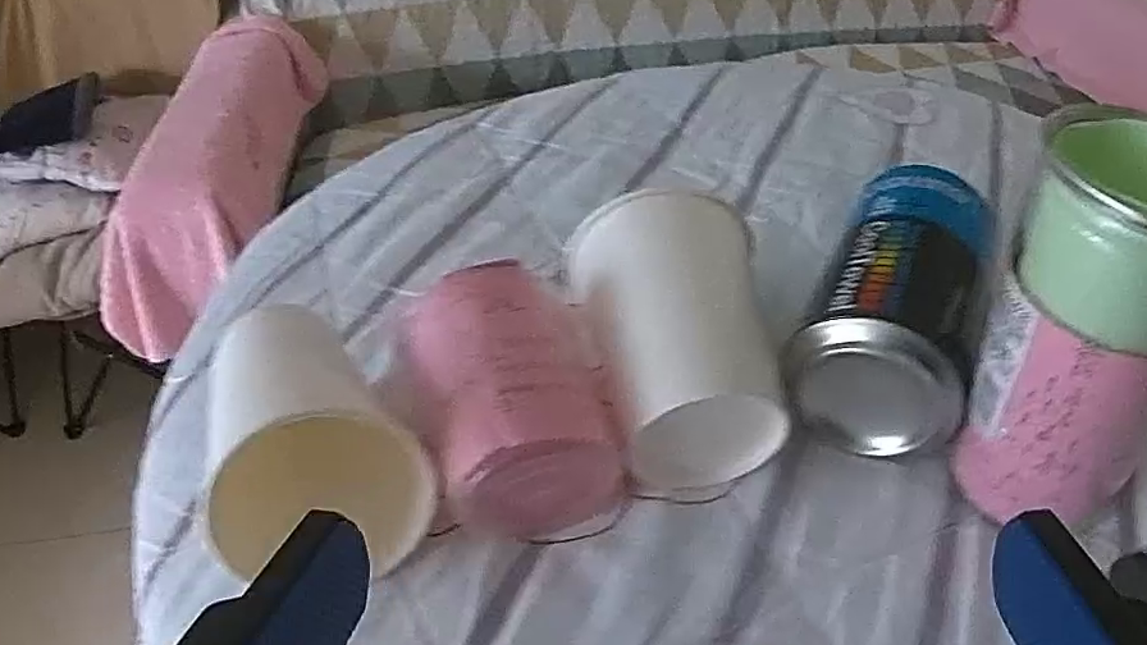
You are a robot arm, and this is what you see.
- The arm must reach the cream cup at x=307, y=437, starting from the pink cup at x=519, y=416; which direction across the image is that, right or left?
- Left
- In a copy of this image mirrored left-to-right, is the pink cup at x=519, y=416 to the right or left of the cream cup at x=307, y=437?
- Left
- Scrolling through this picture from its upper end, which of the cream cup at x=307, y=437 or the white cup at x=685, y=333 do you come across first?
- The white cup
